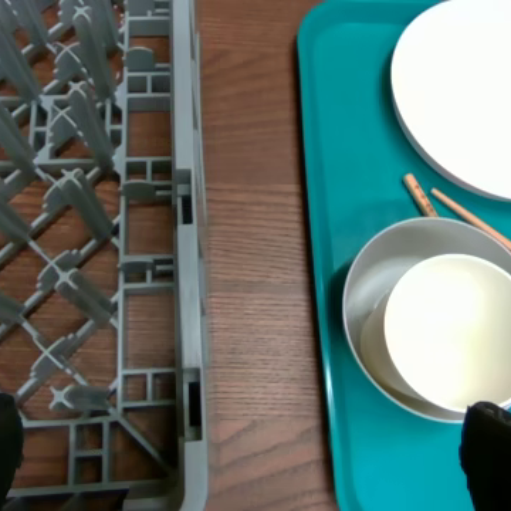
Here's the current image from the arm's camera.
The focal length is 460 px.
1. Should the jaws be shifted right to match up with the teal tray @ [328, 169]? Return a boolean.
true
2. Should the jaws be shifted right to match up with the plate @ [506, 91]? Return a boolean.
true
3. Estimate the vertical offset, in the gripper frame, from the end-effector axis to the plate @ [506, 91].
up by 2.9 cm
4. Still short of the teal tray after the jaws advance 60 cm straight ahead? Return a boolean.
false
